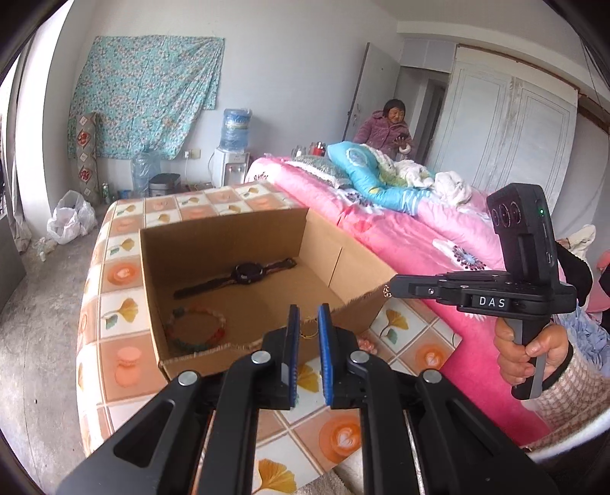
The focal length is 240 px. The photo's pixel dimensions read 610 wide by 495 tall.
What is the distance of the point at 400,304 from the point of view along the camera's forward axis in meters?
0.410

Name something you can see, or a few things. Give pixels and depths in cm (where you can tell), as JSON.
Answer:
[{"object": "tiny ornament", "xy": [386, 292]}, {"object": "cardboard box", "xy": [366, 305], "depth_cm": 28.4}, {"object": "thin gold chain", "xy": [309, 336]}, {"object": "tiled tabletop", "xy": [126, 274], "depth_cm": 32.9}]

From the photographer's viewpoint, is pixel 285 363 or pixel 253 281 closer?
pixel 285 363

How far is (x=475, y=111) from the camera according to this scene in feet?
5.692

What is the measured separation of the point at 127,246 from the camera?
0.388 m

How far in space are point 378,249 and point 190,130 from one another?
1901 mm

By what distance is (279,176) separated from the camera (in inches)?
33.75

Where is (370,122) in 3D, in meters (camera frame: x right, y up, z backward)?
(0.601, 1.249, -1.864)

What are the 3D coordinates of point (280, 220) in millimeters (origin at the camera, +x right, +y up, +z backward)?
(-44, 64, -410)

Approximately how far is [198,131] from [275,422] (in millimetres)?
2139

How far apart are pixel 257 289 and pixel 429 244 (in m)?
0.520

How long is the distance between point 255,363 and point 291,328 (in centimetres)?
2.8

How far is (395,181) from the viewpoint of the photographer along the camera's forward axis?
1030 mm

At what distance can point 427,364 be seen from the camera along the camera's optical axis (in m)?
0.313

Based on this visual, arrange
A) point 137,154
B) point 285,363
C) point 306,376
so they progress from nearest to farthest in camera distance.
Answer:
point 285,363 < point 306,376 < point 137,154

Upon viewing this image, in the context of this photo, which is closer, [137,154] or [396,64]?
[137,154]

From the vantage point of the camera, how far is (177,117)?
1.492 metres

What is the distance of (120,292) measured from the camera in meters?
0.295
